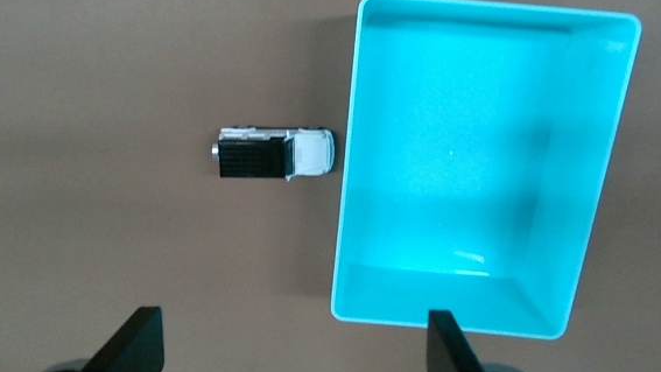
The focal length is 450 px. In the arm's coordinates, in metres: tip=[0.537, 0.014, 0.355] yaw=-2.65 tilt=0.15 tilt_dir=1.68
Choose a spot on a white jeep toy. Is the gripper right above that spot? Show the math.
White jeep toy: at (274, 155)
Where the gripper would land: (331, 137)
Error right in the image ≈ -0.055 m
Error up in the image ≈ -0.012 m
Image right, in the arm's axes = (cos(yaw), sin(yaw)) = (cos(-2.65), sin(-2.65)) = (-0.882, -0.472)
Image up, in the arm's axes = (-sin(yaw), cos(yaw)) = (0.472, -0.882)
Move = error right * image right + error up * image up = -0.055 * (-0.882, -0.472) + (-0.012) * (0.472, -0.882) = (0.043, 0.037) m
New position = tip + move = (0.537, 0.014) + (0.043, 0.037) = (0.580, 0.051) m
Length of the move = sqrt(0.043^2 + 0.037^2) = 0.057 m
Lined up (within 0.02 m)? 0.057 >= 0.02, so no
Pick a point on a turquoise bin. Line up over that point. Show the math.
Turquoise bin: at (465, 141)
Where the gripper would land: (331, 137)
Error right in the image ≈ 0.141 m
Error up in the image ≈ -0.010 m
Image right, in the arm's axes = (cos(yaw), sin(yaw)) = (cos(-2.65), sin(-2.65)) = (-0.882, -0.472)
Image up, in the arm's axes = (-sin(yaw), cos(yaw)) = (0.472, -0.882)
Move = error right * image right + error up * image up = 0.141 * (-0.882, -0.472) + (-0.010) * (0.472, -0.882) = (-0.129, -0.058) m
New position = tip + move = (0.537, 0.014) + (-0.129, -0.058) = (0.408, -0.044) m
Length of the move = sqrt((-0.129)^2 + (-0.058)^2) = 0.141 m
Lined up before moving (within 0.02 m)? 0.141 >= 0.02, so no
